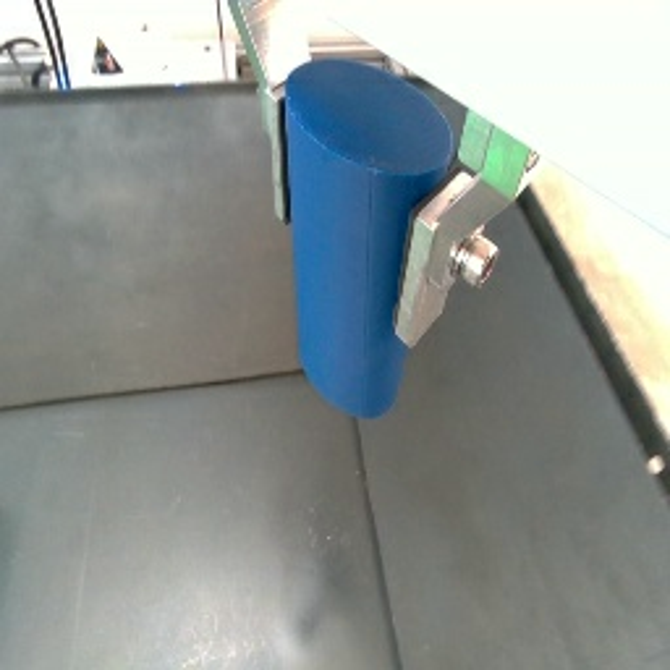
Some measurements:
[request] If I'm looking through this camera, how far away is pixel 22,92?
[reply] 36.3 centimeters
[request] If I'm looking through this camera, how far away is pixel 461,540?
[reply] 30.6 centimeters
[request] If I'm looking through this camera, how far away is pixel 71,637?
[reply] 31.8 centimeters
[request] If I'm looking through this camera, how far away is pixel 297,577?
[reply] 34.7 centimeters
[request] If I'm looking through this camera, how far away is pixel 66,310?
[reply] 39.0 centimeters
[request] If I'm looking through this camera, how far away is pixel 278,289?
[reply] 41.4 centimeters
